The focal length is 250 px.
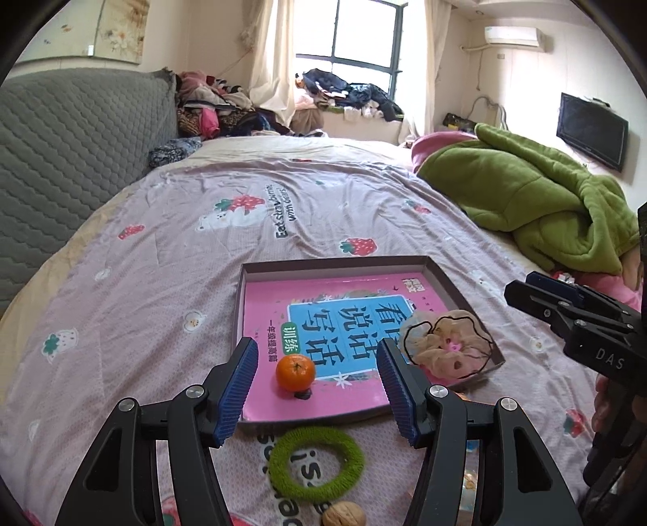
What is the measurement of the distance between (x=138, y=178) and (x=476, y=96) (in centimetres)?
357.1

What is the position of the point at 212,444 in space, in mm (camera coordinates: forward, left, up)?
(61, 34, -53)

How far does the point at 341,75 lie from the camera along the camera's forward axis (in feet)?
8.161

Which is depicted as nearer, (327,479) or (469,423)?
(469,423)

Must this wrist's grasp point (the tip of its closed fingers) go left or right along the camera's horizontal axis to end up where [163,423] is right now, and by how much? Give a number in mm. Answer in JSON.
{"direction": "left", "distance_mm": 51}

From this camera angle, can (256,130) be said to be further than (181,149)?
Yes

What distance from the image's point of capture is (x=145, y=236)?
416mm

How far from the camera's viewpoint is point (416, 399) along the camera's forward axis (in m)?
0.073

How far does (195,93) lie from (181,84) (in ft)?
0.526

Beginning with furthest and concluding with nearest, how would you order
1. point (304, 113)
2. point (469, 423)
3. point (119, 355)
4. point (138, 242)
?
point (304, 113)
point (138, 242)
point (119, 355)
point (469, 423)

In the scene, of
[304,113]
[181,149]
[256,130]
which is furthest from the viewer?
[304,113]

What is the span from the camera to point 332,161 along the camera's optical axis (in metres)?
0.902

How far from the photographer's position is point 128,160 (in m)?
0.738

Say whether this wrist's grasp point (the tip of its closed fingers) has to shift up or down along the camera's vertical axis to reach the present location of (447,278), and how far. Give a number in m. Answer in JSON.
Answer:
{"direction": "up", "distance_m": 0.033}

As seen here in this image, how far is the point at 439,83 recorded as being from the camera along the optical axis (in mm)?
2065

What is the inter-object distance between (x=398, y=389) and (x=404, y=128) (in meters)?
3.168

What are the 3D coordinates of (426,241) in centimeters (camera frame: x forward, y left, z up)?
(49.3, -22.6, 7.6)

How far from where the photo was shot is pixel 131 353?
22.7 centimetres

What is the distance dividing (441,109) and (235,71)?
2.391 m

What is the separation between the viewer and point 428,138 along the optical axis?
2.485ft

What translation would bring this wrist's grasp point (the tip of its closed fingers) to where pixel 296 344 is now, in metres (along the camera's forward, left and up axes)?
(0.148, 0.027, -0.041)

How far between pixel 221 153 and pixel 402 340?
1.160m

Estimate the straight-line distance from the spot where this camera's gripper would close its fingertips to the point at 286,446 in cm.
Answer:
11.3

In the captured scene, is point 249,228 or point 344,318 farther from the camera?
point 249,228

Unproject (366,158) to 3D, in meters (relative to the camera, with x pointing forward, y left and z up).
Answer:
(1.060, -0.217, 0.557)

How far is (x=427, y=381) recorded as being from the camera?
0.082 metres

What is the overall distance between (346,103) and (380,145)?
1408 mm
